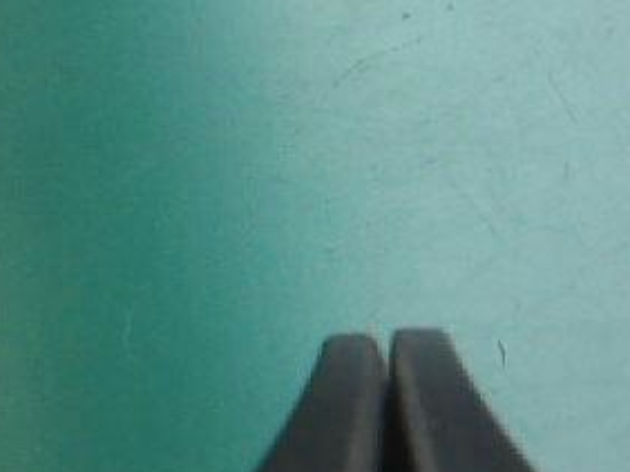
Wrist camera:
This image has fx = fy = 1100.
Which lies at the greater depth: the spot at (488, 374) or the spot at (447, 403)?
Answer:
the spot at (488, 374)
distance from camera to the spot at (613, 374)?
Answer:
~324 mm
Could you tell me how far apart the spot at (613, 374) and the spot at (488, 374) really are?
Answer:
~36 mm
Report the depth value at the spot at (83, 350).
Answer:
~349 mm
